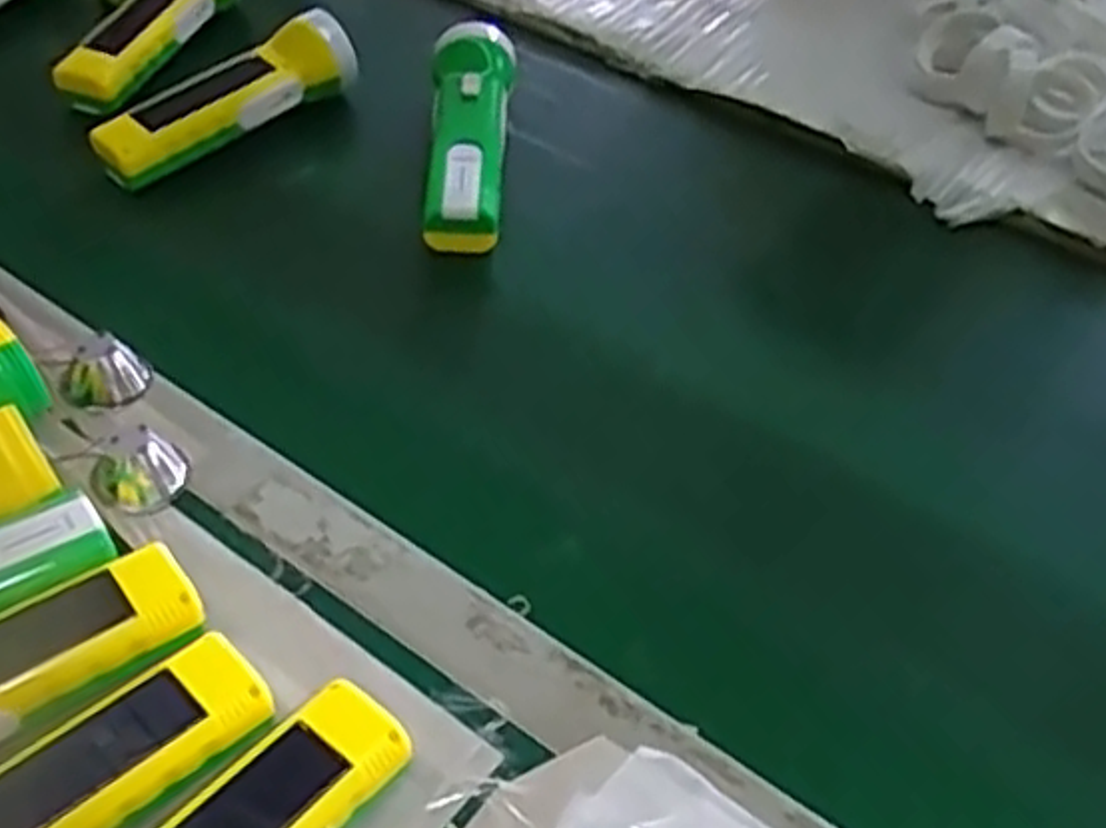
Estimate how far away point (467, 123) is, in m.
0.695
